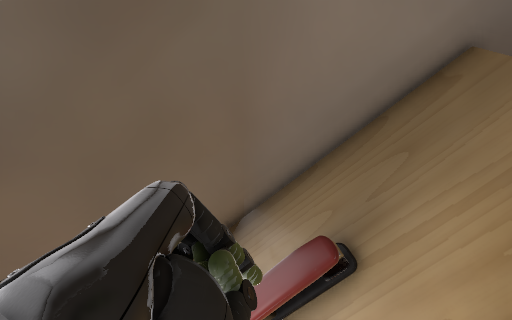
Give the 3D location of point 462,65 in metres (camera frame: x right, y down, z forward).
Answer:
(0.286, -0.131, 0.336)

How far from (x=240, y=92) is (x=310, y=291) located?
24.1 cm

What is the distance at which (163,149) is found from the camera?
0.913 feet

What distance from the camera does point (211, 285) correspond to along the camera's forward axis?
9.6cm

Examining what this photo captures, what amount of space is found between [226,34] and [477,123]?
305 millimetres

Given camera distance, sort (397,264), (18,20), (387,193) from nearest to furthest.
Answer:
(18,20)
(397,264)
(387,193)

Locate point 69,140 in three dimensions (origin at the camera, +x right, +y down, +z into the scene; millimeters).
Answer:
(-182, -19, 237)

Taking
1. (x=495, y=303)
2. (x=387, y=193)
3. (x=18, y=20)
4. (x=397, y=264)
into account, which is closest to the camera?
(x=18, y=20)

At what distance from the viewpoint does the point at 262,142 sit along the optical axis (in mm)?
323

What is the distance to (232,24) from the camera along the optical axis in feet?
0.736

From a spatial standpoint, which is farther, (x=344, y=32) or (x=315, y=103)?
(x=315, y=103)

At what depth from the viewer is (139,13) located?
7.72 inches

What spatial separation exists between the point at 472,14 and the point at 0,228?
62.3 centimetres

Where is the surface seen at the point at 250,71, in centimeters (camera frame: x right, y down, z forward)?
(-0.6, -9.4, 25.8)

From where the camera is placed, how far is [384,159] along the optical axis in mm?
325

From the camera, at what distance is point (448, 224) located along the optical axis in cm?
25.1

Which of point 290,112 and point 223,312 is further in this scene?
point 290,112

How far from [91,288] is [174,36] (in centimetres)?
20.9

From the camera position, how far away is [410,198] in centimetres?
28.3

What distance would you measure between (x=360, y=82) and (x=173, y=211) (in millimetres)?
299

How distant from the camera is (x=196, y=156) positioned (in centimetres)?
30.0

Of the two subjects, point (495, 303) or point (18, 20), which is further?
point (495, 303)

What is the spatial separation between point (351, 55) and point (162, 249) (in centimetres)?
29.3
